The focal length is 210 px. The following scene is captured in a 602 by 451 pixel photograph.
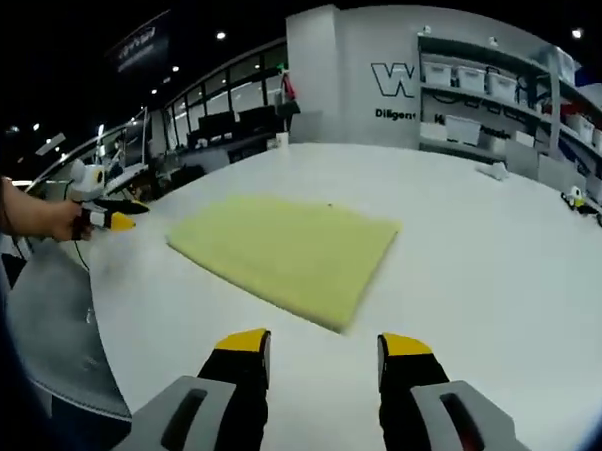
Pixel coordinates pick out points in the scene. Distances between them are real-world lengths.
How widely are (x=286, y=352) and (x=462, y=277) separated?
219 millimetres

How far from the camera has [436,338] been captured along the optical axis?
144mm

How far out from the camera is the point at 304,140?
94.53 inches

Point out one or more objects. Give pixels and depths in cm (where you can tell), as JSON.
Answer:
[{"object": "grey mesh seat", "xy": [58, 327]}, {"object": "garment", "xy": [289, 251], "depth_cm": 28.9}]

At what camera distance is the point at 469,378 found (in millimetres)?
98

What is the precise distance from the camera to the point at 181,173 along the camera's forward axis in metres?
2.500

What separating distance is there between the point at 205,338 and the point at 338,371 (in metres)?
0.135

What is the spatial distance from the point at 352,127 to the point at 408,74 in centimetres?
105.3

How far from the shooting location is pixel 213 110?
4.298m

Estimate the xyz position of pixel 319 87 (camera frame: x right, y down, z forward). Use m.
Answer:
(0.190, -1.733, 2.238)

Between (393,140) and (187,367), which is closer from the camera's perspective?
(187,367)

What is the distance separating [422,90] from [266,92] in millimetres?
2792

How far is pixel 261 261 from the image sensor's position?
0.917 feet

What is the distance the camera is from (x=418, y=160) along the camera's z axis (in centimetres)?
68.6

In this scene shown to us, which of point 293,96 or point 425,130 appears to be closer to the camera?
point 425,130

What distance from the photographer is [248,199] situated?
1.576 ft

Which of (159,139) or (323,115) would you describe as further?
(159,139)

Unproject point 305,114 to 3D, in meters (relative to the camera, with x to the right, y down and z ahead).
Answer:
(0.030, -1.342, 2.310)
